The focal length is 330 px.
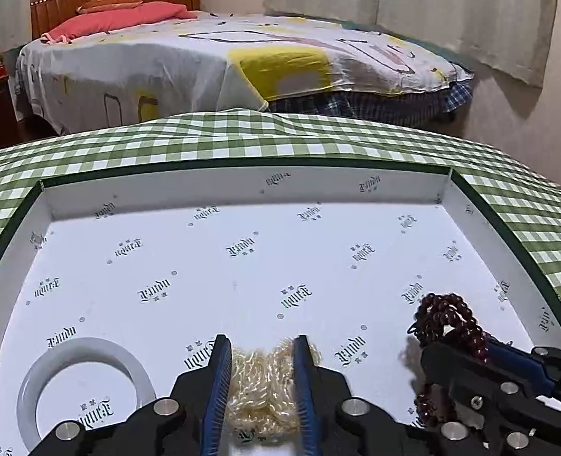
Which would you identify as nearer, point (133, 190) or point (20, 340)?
point (20, 340)

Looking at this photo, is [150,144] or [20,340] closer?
[20,340]

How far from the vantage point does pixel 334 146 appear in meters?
0.301

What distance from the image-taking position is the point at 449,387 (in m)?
0.108

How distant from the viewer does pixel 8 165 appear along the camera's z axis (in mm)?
269

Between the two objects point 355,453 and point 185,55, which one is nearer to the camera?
point 355,453

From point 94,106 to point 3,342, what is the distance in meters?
0.815

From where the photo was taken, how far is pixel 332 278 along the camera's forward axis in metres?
0.187

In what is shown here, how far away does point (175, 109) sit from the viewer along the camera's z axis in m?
0.518

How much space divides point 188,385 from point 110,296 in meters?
0.102

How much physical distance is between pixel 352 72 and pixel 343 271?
563mm

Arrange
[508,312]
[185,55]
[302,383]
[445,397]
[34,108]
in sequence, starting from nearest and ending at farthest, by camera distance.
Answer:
[302,383]
[445,397]
[508,312]
[185,55]
[34,108]

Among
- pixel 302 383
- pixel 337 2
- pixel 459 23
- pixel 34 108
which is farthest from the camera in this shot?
pixel 337 2

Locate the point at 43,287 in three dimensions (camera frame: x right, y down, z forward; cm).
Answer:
(-14.5, 3.2, 15.8)

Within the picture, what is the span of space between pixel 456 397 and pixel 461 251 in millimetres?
143

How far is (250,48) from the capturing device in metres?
0.464

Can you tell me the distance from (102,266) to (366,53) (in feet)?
3.016

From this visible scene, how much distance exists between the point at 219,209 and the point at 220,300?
80mm

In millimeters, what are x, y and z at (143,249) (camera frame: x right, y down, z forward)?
(-85, 12, 192)

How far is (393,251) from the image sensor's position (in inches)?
8.28

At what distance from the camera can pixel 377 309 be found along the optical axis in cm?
17.1

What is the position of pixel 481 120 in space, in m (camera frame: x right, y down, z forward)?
(1.027, -0.579, 1.376)

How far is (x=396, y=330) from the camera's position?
0.528 feet
